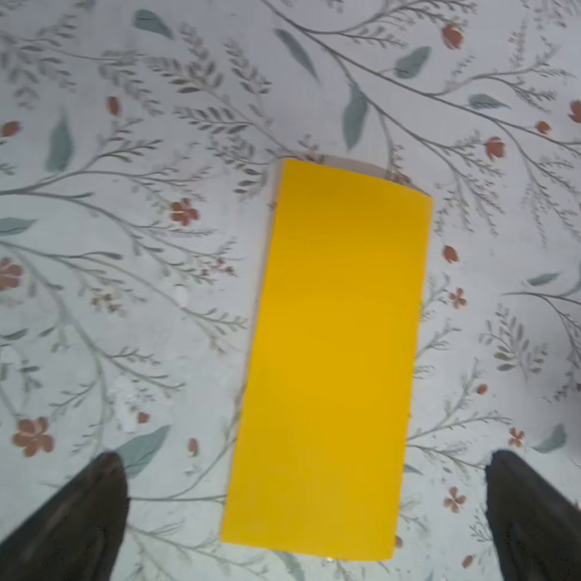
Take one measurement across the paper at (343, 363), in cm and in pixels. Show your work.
Actual size ≈ 9.7 cm
Opposite edges: (251, 350), (412, 373)
Size in the image = √((412 - 251)² + (373 - 350)²) = 163 px
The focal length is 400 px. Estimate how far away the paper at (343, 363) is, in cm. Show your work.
Depth = focal length × actual size / size in the image = 400 × 9.7 / 163 = 23.8 cm
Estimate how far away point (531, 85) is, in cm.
27.4
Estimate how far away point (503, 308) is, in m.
0.260
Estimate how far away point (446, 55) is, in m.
0.260
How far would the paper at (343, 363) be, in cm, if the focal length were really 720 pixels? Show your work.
Depth = focal length × actual size / size in the image = 720 × 9.7 / 163 = 42.8 cm
